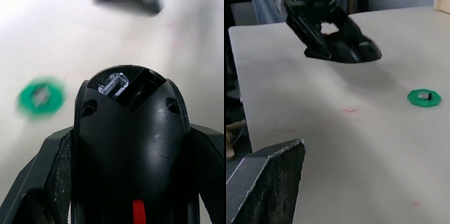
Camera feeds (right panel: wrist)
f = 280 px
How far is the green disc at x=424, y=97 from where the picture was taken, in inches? 15.1in
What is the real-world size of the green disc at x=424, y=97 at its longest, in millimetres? 47mm
